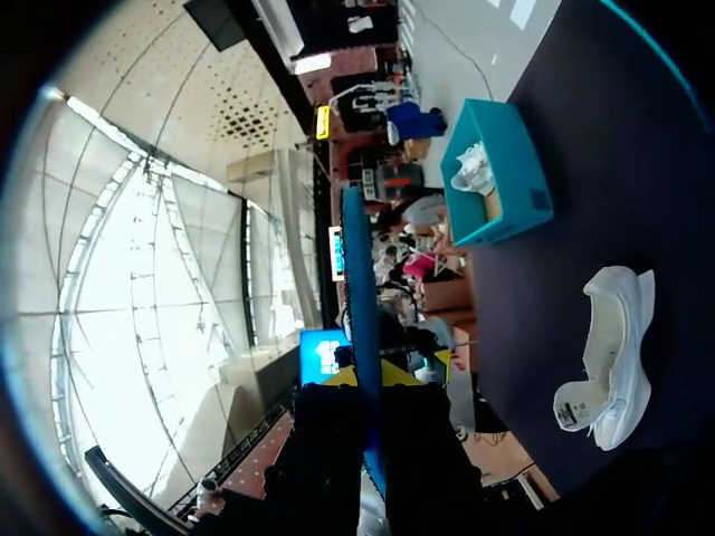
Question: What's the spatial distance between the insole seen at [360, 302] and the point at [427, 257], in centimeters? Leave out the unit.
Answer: 351.0

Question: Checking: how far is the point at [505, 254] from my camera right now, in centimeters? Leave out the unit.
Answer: 63.9

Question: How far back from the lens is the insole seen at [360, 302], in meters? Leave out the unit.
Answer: 0.082

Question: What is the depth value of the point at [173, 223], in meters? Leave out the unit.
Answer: 3.484

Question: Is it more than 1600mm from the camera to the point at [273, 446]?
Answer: yep

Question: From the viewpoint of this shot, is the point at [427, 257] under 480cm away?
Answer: yep

